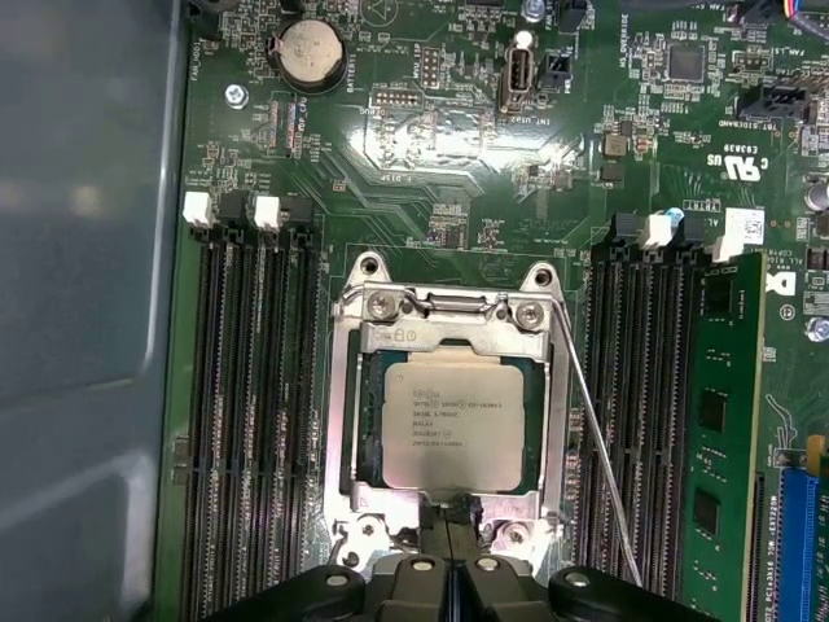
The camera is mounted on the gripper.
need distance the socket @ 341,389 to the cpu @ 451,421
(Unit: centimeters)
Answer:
3.6 centimeters
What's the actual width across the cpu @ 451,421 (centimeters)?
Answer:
4.4 centimeters
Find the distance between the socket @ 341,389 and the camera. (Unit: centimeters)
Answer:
16.3 centimeters
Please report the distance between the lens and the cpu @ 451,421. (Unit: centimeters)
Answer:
15.7 centimeters
